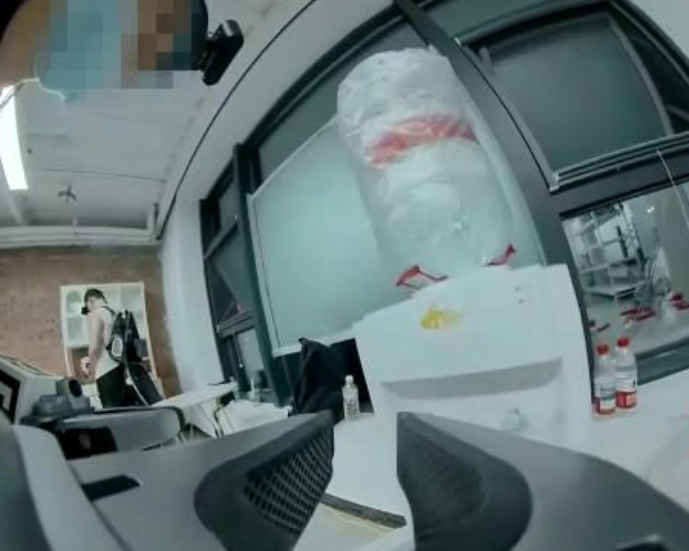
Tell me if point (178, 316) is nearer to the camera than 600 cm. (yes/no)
Yes
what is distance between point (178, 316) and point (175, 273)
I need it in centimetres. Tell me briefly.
Straight-line distance, point (178, 316) to point (175, 273): 48.8 cm.
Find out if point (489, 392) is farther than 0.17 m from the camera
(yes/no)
Yes
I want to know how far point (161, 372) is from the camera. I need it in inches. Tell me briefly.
Point (161, 372) sits 96.0 in from the camera.
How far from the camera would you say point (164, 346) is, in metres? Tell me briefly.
The range from the camera to point (164, 346) is 2.601 m.
